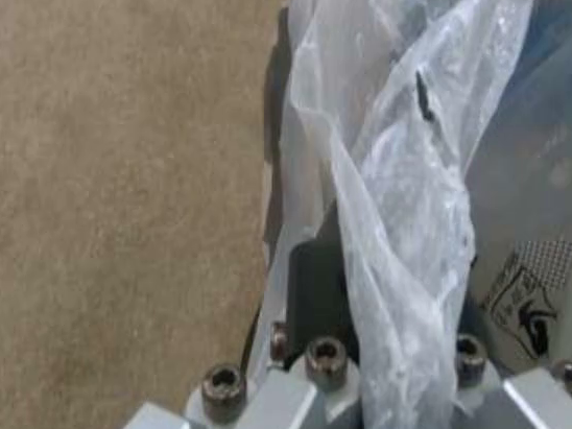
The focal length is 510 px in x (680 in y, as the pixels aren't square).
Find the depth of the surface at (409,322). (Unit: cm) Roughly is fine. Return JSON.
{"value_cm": 10}
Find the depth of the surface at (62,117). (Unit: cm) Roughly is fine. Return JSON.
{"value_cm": 51}
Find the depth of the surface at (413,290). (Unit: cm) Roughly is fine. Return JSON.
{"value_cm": 10}
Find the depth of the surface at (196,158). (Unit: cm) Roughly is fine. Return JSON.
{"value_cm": 49}
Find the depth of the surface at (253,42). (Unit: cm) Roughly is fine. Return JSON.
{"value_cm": 57}
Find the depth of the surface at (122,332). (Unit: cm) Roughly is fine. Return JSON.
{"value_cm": 41}
